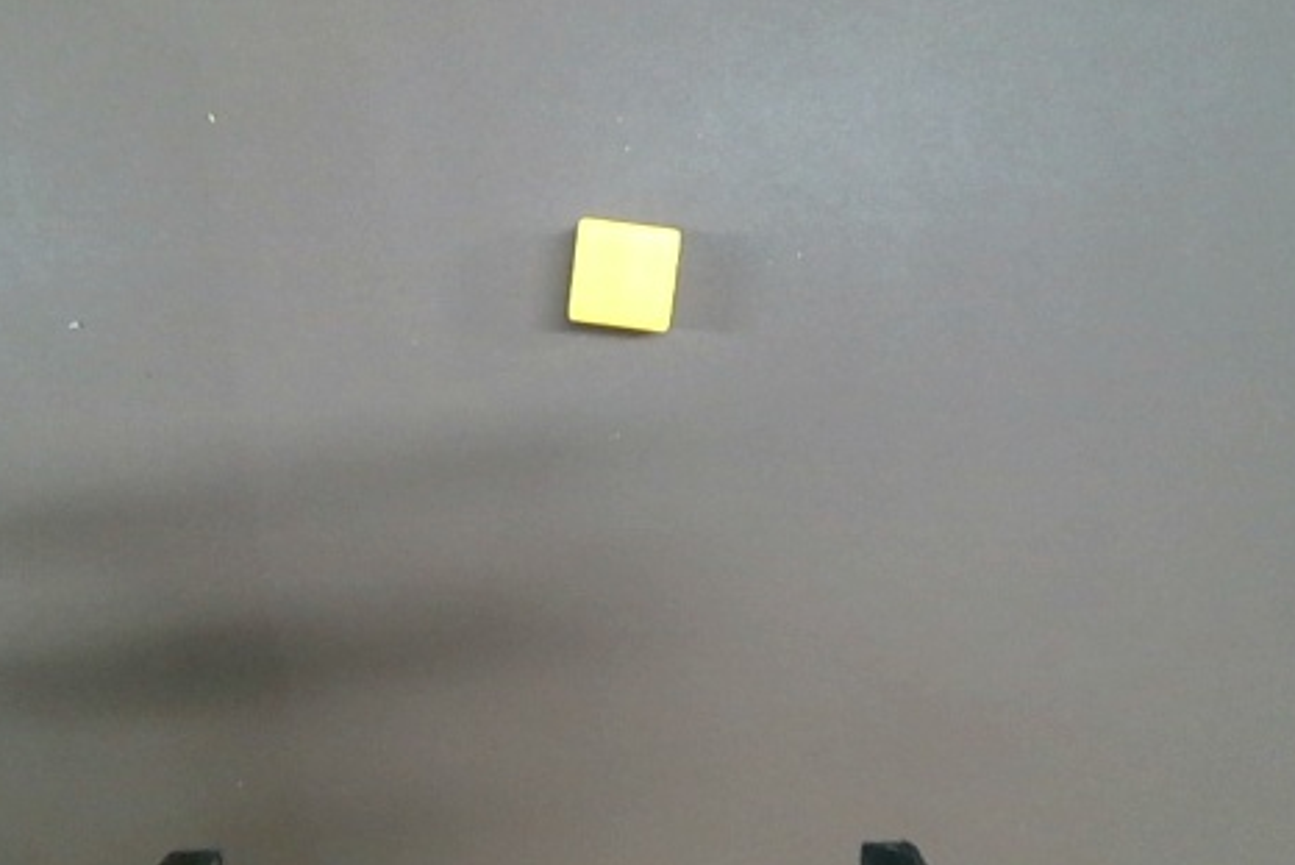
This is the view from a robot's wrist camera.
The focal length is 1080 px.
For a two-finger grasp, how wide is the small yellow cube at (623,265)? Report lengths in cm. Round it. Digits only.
5
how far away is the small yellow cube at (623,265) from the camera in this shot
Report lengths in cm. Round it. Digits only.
54
